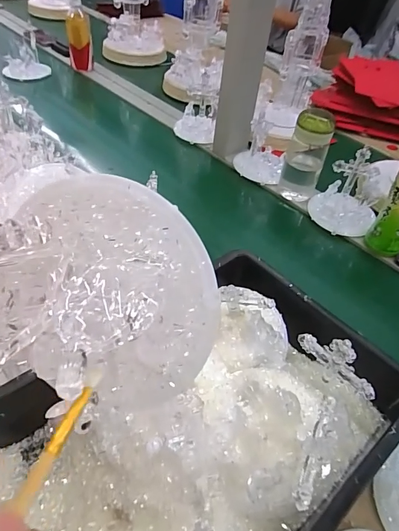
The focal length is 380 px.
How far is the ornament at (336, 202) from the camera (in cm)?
70.8
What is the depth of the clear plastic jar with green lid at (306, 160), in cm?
74.5
